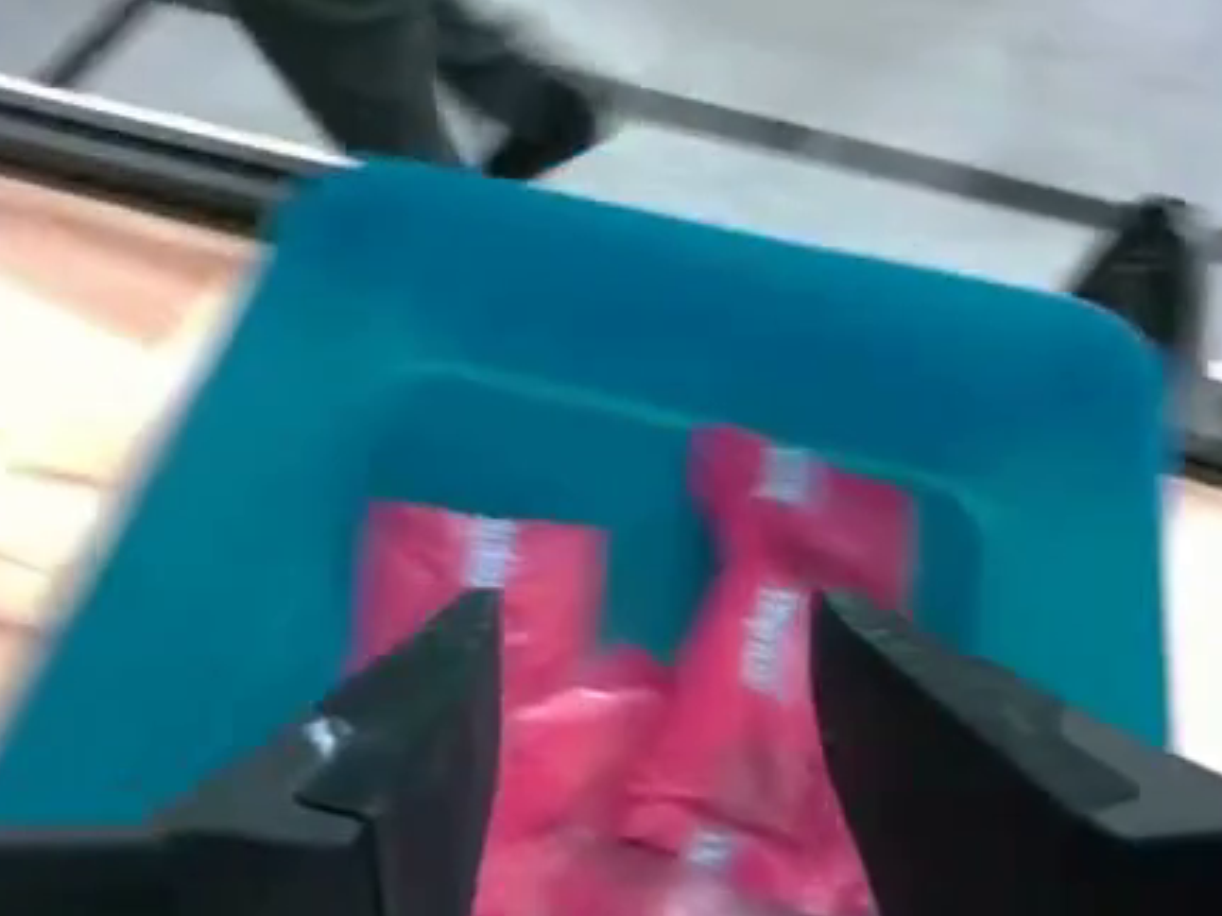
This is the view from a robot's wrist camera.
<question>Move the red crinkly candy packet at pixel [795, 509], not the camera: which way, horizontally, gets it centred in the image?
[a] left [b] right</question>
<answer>[a]</answer>
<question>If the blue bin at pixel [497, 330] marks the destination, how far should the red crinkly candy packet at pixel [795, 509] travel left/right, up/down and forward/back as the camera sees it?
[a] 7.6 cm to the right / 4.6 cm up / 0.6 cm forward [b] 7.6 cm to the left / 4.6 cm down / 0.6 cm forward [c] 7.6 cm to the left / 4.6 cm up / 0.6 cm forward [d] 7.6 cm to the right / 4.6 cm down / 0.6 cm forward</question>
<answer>[c]</answer>
